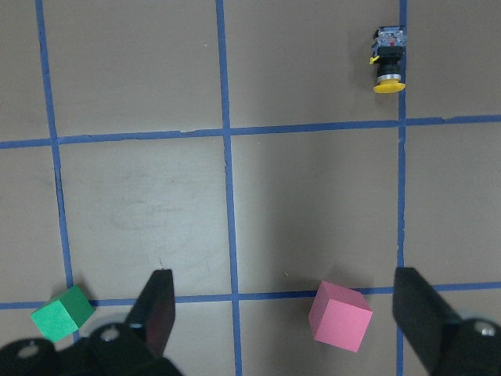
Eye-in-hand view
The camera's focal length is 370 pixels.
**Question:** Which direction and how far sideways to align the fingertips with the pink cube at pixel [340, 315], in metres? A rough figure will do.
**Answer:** right 0.09 m

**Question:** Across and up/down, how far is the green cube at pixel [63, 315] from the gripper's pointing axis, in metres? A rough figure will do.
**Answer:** left 0.28 m / down 0.20 m

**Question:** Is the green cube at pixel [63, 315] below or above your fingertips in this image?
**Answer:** below

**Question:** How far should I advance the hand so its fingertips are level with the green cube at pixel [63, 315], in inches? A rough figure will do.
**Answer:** 11 in

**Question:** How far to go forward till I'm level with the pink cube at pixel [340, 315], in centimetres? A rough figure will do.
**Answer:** 28 cm

